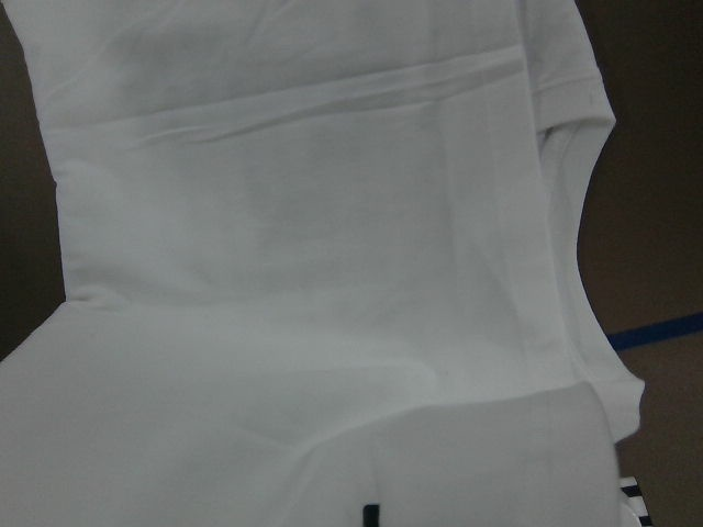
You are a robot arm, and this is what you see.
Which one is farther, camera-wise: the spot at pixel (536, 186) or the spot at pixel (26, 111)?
spot at pixel (26, 111)
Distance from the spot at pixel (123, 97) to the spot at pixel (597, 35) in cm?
29
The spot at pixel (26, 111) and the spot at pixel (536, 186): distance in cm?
36
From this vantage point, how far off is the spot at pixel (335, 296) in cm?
32
